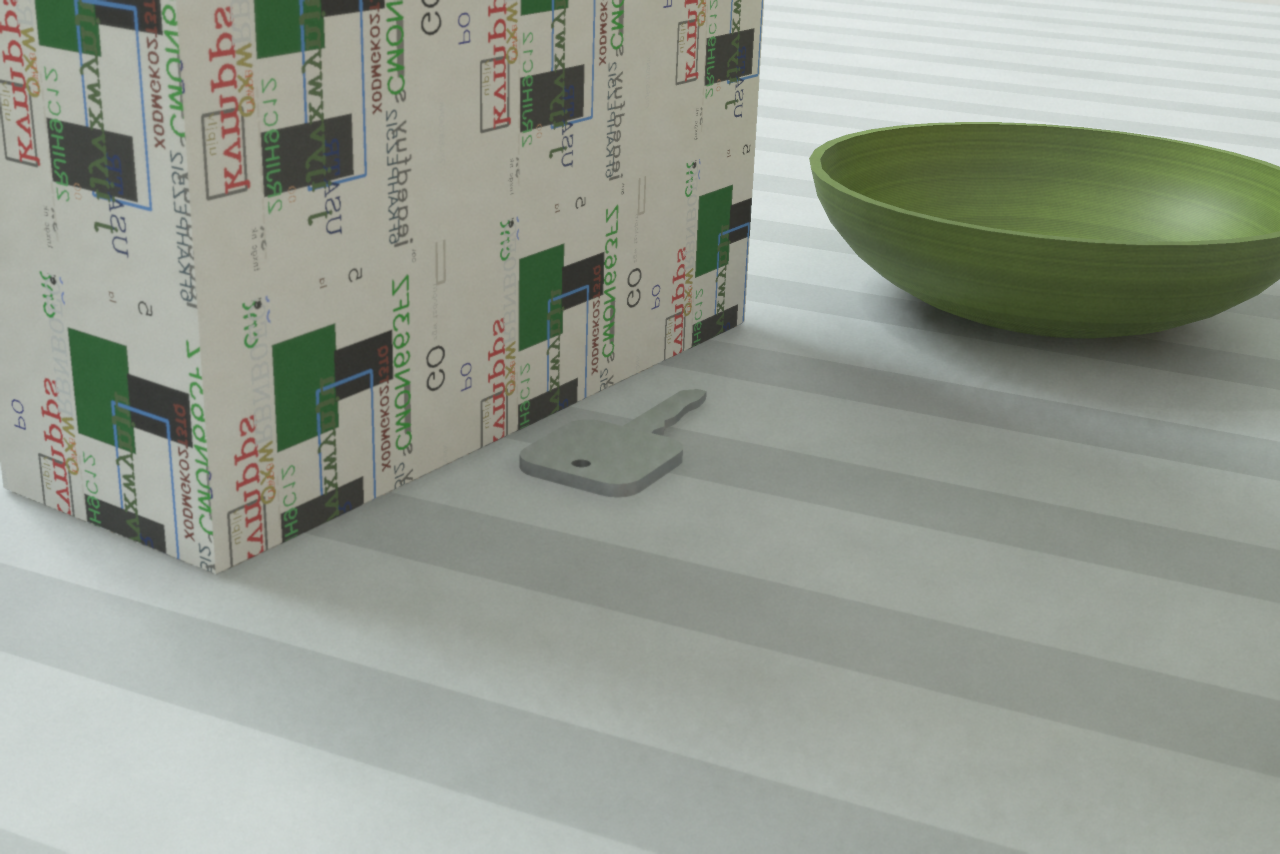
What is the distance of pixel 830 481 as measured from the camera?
33.8 centimetres

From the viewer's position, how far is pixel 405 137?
0.304 m

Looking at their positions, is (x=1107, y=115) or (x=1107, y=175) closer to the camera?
(x=1107, y=175)

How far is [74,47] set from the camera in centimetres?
27.0

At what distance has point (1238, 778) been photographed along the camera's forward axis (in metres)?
0.243

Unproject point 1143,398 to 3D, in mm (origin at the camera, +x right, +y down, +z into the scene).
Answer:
(118, -7, 390)

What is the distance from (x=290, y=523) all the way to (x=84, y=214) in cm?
6.5

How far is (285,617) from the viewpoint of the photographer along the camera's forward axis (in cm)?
27.8

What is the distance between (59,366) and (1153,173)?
1.074 ft

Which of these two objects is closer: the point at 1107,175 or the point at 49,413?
the point at 49,413

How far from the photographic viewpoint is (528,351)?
1.157 feet

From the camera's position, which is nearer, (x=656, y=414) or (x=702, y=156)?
(x=656, y=414)

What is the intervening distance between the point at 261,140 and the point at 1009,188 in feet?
0.942

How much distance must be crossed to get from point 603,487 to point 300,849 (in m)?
0.122

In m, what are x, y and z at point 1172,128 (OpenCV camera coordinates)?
(0.221, -0.124, 0.687)

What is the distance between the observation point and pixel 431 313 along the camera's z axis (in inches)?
12.69

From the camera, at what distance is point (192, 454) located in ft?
0.931
